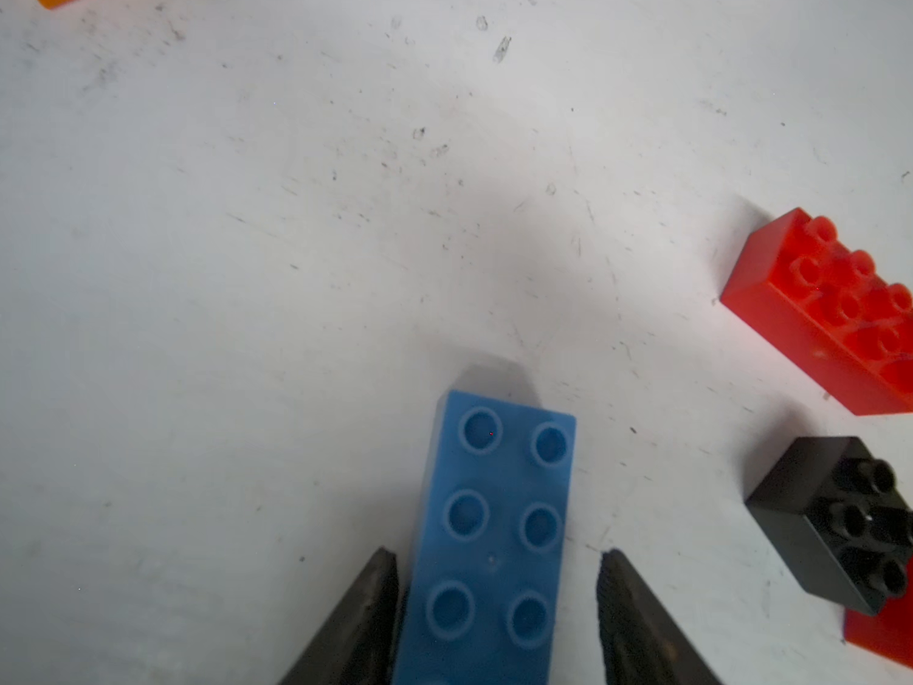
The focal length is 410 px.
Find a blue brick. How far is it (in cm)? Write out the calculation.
Position in the image: (483, 592)
Edges: (415, 549), (559, 571)
Apparent span = √((559 - 415)² + (571 - 549)²) = 146 px
Real span ≈ 3.0 cm
Depth = focal length · real span / apparent span = 410 · 3.0 / 146 = 8.4 cm
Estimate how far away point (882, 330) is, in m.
0.12
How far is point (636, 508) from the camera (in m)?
0.12
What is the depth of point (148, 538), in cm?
8.8
